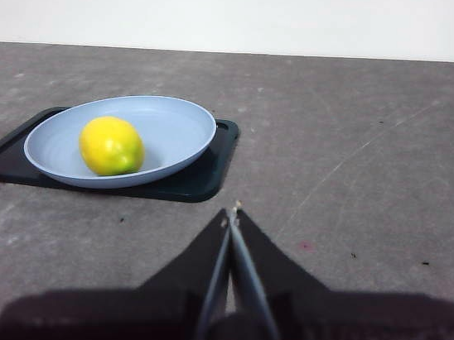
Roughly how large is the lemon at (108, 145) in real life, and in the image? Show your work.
Real size ≈ 5.7 cm
Edge pixels: (79, 150), (141, 141)
Size in the image = √((141 - 79)² + (150 - 141)²) = 63 px
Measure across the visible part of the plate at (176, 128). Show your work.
Real size ≈ 18.9 cm
Edge pixels: (24, 152), (214, 132)
Size in the image = √((214 - 24)² + (152 - 132)²) = 191 px
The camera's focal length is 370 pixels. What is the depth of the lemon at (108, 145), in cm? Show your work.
Depth = focal length · real size / size in the image = 370 · 5.7 / 63 = 33.5 cm
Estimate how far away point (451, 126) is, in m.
0.481
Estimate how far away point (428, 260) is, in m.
0.289
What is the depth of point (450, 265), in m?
0.285
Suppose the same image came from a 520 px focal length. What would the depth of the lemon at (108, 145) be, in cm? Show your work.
Depth = focal length · real size / size in the image = 520 · 5.7 / 63 = 47.0 cm
